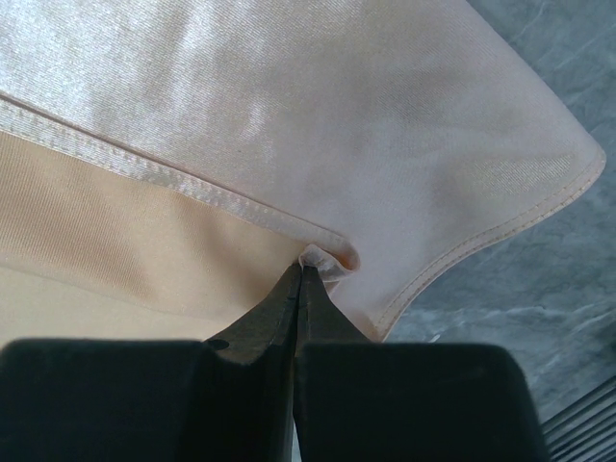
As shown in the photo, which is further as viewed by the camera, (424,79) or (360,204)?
(360,204)

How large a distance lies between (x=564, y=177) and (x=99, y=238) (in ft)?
0.56

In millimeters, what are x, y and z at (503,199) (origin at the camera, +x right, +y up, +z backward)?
(74, 12, -148)

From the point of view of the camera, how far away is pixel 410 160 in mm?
135

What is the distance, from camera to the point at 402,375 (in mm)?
32

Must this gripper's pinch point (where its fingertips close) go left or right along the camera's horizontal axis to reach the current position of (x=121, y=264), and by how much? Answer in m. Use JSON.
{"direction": "left", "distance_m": 0.064}

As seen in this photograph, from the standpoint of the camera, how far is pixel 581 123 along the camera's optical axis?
0.435 feet

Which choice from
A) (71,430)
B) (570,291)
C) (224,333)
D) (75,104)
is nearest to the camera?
(71,430)

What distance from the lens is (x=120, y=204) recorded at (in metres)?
0.12

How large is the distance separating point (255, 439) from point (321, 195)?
0.09 metres

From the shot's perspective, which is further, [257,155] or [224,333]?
[257,155]

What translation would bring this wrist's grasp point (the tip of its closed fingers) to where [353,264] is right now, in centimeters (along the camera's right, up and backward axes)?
(2.1, 0.4, -0.5)

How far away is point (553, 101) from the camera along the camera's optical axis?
4.85 inches

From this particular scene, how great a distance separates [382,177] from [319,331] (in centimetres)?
7.1

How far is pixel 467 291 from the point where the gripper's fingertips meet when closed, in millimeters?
80

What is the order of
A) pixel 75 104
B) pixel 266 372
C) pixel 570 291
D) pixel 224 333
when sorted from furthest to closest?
pixel 570 291, pixel 75 104, pixel 224 333, pixel 266 372

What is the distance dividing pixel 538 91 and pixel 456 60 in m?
0.03

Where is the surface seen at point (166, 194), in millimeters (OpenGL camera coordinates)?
(-49, 11, -124)

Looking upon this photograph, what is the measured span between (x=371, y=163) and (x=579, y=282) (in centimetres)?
13.3

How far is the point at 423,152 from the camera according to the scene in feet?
0.44

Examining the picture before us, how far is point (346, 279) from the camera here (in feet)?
0.52

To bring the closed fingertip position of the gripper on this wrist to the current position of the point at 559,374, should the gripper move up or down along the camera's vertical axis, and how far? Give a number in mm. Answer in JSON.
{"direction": "down", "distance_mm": 73}

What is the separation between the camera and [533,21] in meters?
0.11

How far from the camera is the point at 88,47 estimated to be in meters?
0.10

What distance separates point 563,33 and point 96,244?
16.4cm

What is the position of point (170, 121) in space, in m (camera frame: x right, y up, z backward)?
(-0.043, 0.032, -0.111)

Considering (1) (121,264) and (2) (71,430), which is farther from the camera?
(1) (121,264)
